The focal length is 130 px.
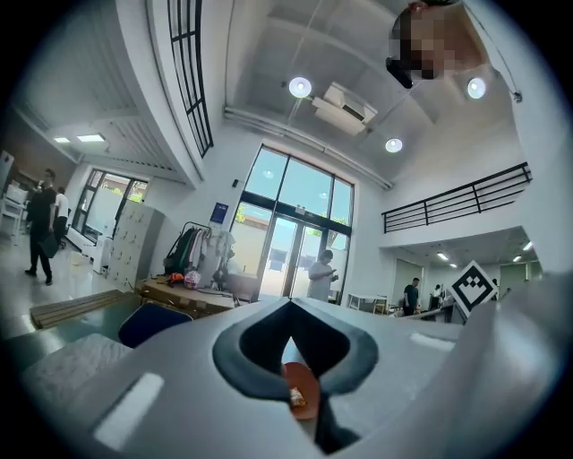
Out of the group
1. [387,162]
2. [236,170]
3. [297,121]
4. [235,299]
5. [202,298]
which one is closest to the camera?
[202,298]

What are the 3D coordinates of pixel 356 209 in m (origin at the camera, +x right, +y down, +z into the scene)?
(2.200, -0.717, 4.038)

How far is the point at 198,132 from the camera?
6.958ft

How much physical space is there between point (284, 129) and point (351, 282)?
4637mm

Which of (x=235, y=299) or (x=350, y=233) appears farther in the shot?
(x=350, y=233)

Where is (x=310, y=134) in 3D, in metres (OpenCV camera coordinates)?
(0.621, -2.706, 3.294)

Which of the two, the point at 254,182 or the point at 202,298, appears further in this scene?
the point at 254,182

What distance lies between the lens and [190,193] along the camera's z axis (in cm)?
259.3

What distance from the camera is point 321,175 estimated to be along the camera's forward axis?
162.74 inches

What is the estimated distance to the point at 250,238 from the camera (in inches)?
123.53

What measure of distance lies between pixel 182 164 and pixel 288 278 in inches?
129.30

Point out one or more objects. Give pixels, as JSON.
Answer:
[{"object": "bowl", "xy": [301, 386]}]

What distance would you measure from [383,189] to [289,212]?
389.2 centimetres

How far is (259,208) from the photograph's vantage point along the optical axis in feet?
10.902

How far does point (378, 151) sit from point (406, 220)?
264.0cm

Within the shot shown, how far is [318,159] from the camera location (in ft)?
12.415

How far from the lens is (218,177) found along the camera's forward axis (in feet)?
9.374

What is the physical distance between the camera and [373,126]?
3176 millimetres
